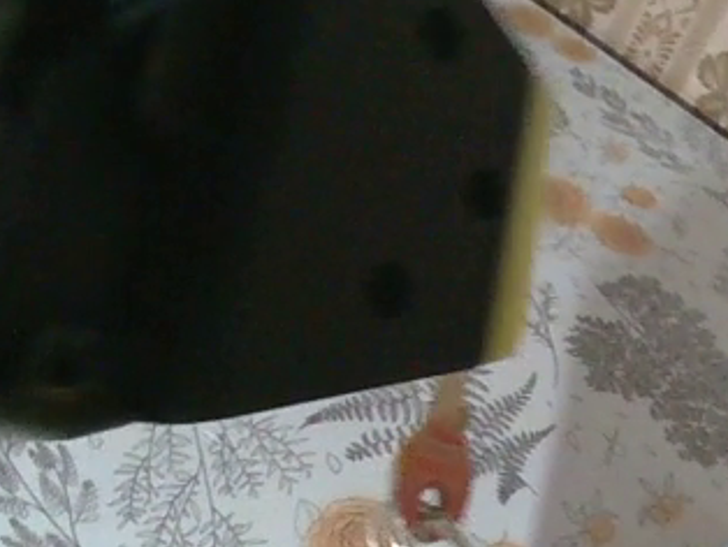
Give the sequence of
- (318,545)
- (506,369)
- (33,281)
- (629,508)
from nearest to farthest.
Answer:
(33,281) → (318,545) → (629,508) → (506,369)

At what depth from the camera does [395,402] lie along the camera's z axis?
1.263 ft

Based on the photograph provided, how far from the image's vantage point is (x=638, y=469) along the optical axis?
384 mm

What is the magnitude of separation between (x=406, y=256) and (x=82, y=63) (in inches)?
1.36

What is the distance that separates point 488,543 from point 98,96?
0.304 metres

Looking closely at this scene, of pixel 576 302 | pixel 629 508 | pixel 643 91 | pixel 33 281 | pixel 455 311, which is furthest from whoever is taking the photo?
pixel 643 91

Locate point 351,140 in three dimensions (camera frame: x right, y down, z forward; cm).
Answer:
(-0.1, -1.3, 8.7)

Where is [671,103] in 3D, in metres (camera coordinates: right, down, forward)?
(0.205, -0.113, 0.590)

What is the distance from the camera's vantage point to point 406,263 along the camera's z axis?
91mm

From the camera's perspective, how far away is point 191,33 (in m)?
0.081

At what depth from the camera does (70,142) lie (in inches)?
2.97

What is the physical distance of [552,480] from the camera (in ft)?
1.220

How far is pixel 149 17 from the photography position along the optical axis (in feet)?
0.258

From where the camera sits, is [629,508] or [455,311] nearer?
[455,311]

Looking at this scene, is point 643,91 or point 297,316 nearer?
point 297,316

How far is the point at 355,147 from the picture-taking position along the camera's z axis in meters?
0.087

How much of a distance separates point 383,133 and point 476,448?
0.303m

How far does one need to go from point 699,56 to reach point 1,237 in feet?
1.927

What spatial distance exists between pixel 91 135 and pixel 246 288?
18 millimetres

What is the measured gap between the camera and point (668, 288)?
18.35 inches

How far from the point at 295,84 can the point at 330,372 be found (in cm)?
2.6

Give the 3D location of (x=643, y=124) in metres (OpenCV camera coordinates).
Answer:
(0.178, -0.095, 0.566)

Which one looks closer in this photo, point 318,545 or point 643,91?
point 318,545
